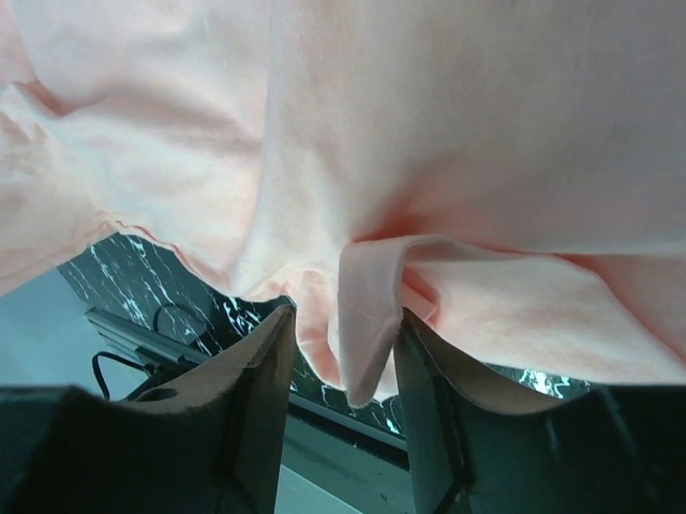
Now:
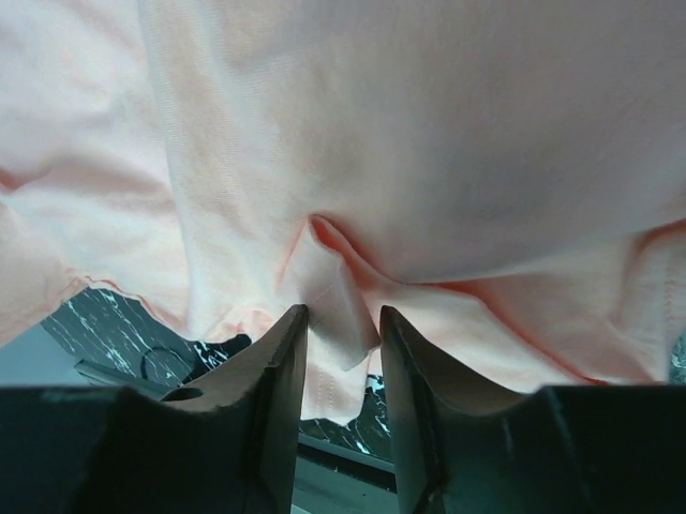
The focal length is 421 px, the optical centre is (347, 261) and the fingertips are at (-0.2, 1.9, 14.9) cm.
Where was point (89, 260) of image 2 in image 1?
[129, 202]
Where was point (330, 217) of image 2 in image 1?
[444, 166]
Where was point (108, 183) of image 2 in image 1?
[171, 115]
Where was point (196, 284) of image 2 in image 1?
[257, 234]
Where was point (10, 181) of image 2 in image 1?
[57, 106]
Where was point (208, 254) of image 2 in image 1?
[285, 199]
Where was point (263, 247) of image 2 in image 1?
[353, 197]
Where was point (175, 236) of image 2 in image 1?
[238, 180]
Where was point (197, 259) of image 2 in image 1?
[271, 204]
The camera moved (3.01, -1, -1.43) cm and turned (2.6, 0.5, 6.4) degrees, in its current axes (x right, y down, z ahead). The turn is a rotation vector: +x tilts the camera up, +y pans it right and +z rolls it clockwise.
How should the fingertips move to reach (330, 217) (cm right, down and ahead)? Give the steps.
In image 1: (444, 166)
Lens distortion: small
With the camera's turn undone = (444, 166) rotated by (-2.6, -0.5, -6.4) degrees = (429, 176)
Parallax in x = 429 - 330 = 99 px
Pixels from centre = 429 - 347 = 82 px
Depth = (focal length * move right - pixels from centre * move ahead) / parallax = (421 * 3.01 - 82 * (-1.43)) / 99 = (1267.21 - (-117.26)) / 99 = 1384.47 / 99 = 14.0 cm
Right of the camera = (x - centre x) * depth / focal length = (330 - 347) * 14.0 / 421 = -0.6 cm
Down from the camera = (y - centre y) * depth / focal length = (217 - 261) * 14.0 / 421 = -1.5 cm
Offset = (right, down, depth) - fingertips = (-0.6, -1.5, 14.0) - (-0.2, 1.9, 14.9) = (-0.4, -3.4, -0.9) cm
Between the fingers? no
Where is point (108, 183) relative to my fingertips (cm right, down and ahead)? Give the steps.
In image 1: (171, 115)
Lens distortion: small
With the camera's turn undone = (171, 115) rotated by (-2.6, -0.5, -6.4) degrees = (155, 156)
Parallax in x = 155 - 108 = 47 px
Pixels from centre = 155 - 347 = -192 px
Depth = (focal length * move right - pixels from centre * move ahead) / parallax = (421 * 3.01 - (-192) * (-1.43)) / 47 = (1267.21 - 274.56) / 47 = 992.65 / 47 = 21.1 cm
Right of the camera = (x - centre x) * depth / focal length = (108 - 347) * 21.1 / 421 = -12.0 cm
Down from the camera = (y - centre y) * depth / focal length = (183 - 261) * 21.1 / 421 = -3.9 cm
Offset = (right, down, depth) - fingertips = (-12.0, -3.9, 21.1) - (-0.2, 1.9, 14.9) = (-11.8, -5.8, 6.2) cm
Between the fingers? no
